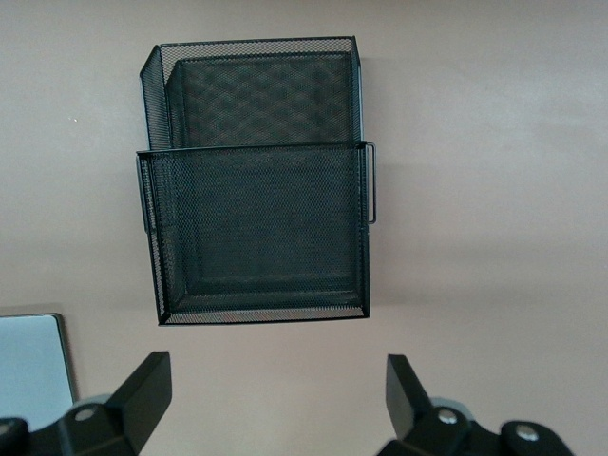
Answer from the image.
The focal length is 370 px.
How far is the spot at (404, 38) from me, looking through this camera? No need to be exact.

20 inches

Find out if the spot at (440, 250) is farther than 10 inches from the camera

yes

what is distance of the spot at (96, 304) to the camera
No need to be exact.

23 inches

